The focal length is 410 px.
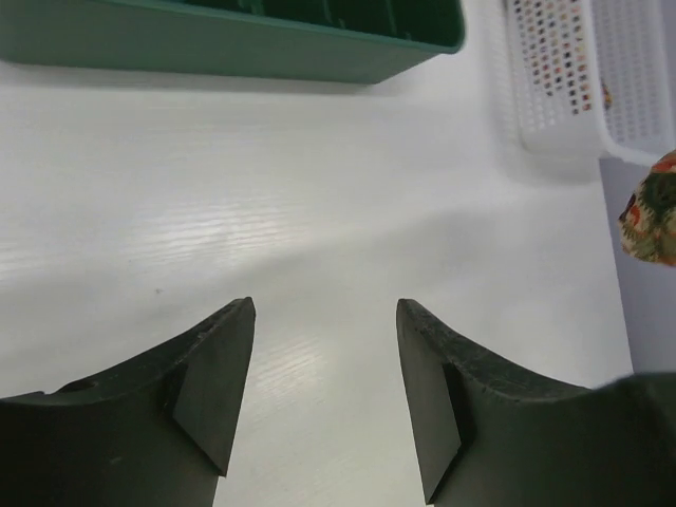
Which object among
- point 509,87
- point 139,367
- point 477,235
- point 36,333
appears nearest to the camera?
point 139,367

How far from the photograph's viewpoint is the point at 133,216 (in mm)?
235

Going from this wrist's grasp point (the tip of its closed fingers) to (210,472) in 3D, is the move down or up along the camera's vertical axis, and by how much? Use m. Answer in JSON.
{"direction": "down", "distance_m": 0.036}

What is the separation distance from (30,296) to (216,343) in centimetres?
15.7

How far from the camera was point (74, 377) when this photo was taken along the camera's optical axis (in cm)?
21.1

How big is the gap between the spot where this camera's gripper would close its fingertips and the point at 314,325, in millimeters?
159

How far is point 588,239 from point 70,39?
2.179 ft

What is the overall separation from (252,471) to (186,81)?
0.254 m

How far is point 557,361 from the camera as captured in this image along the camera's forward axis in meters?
0.527

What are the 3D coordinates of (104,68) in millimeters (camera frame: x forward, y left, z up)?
(228, 132, 107)

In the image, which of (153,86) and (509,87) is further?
(509,87)

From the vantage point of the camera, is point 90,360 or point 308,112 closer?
point 90,360

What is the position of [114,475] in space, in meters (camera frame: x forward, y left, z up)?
(0.062, 0.034, -0.033)

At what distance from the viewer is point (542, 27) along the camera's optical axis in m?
0.473

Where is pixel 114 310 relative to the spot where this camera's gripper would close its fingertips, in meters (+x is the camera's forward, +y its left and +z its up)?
(0.076, 0.118, -0.011)

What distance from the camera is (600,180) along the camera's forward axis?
0.670 metres

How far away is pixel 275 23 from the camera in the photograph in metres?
0.208

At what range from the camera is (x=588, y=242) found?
2.031 ft

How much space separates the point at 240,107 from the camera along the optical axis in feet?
0.927

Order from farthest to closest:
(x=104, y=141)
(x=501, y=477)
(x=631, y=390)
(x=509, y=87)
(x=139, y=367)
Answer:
1. (x=509, y=87)
2. (x=104, y=141)
3. (x=139, y=367)
4. (x=501, y=477)
5. (x=631, y=390)

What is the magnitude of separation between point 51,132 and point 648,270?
825 mm

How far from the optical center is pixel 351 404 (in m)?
0.319

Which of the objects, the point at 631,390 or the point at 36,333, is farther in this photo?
the point at 36,333

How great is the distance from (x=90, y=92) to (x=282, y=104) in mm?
125

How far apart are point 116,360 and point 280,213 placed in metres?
0.138

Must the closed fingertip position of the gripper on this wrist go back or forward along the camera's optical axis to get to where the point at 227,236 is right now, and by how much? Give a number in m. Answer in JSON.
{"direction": "forward", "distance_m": 0.119}

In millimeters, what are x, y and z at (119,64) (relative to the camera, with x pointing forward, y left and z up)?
(228, 123, 108)
